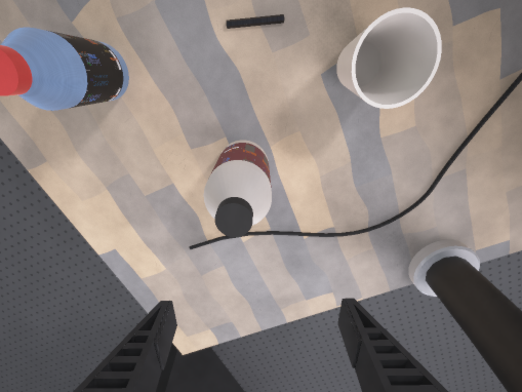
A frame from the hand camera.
Input: is the bottle at (239, 188) left of the jaws
Output: Yes
Input: In this wrist-cam shot, is the bottle at (50, 69) on the left or the right side of the fingers?
Output: left
Input: From where this photo was taken, how far away is the bottle at (239, 188)? (Unit: inches) Number only.
Output: 9.4
